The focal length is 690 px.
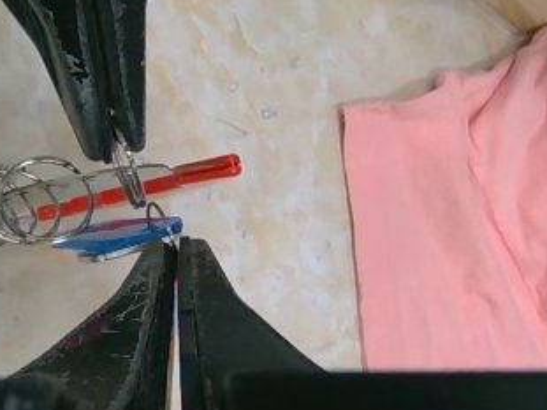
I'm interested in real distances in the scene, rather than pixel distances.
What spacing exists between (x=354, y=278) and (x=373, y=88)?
116 millimetres

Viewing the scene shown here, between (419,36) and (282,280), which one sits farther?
(419,36)

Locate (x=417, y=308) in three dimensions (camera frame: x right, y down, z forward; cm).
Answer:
(8.2, 5.9, 41.4)

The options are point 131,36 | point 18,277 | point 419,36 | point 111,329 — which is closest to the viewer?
point 111,329

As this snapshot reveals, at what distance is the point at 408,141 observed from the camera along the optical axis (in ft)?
1.38

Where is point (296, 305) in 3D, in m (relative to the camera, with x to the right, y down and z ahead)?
(0.011, 0.052, 0.367)

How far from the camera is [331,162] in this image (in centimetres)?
39.4

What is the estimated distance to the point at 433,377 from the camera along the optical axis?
36 millimetres

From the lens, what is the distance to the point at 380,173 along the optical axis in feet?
1.34

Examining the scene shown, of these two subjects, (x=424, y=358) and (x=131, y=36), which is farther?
(x=424, y=358)

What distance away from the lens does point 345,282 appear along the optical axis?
38.9 centimetres

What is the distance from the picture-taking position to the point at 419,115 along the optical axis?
42.0cm

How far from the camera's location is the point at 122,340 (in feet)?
0.29

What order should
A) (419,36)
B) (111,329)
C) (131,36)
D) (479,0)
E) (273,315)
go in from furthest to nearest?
1. (479,0)
2. (419,36)
3. (273,315)
4. (131,36)
5. (111,329)

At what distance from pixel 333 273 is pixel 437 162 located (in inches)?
3.95

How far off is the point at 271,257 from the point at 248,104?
0.267 ft

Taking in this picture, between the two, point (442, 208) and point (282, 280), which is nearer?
point (282, 280)

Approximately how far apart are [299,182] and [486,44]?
0.20 m

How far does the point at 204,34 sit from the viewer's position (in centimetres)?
35.5

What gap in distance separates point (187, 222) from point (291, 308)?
74 millimetres

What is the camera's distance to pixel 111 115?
143 mm

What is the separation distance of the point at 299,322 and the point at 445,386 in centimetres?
33.4

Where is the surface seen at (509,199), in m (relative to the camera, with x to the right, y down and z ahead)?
(0.150, -0.004, 0.459)
